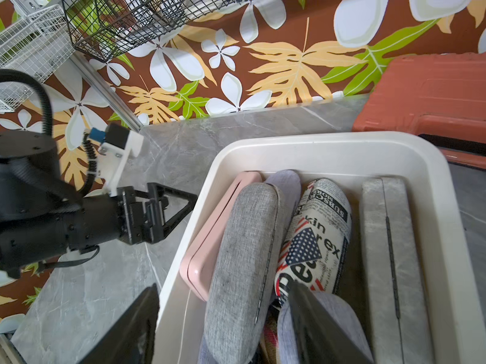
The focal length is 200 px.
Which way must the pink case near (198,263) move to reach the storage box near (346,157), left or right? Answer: right
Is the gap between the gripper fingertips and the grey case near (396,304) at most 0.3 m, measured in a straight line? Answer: yes
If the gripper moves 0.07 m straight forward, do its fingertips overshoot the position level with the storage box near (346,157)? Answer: no
